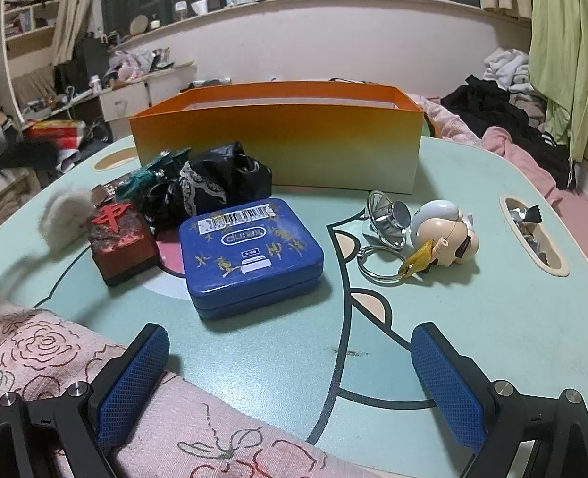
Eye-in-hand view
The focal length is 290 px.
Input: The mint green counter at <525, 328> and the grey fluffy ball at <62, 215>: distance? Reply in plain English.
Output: About 30.8 cm.
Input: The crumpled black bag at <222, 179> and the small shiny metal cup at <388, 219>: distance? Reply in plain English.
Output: About 10.2 cm.
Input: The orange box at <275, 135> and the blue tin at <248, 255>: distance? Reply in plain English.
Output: About 10.3 cm.
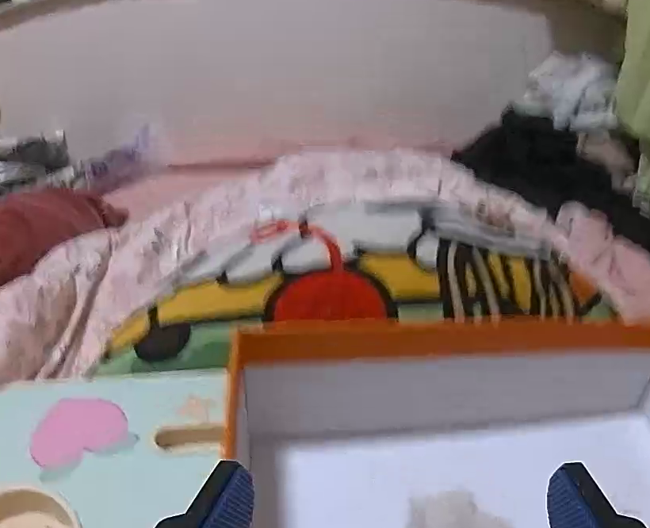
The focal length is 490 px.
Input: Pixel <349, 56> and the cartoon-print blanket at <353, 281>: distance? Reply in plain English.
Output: About 111.0 cm.
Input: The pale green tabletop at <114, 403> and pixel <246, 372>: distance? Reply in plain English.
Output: About 10.0 cm.
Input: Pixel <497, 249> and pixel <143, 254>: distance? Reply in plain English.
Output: About 59.8 cm.
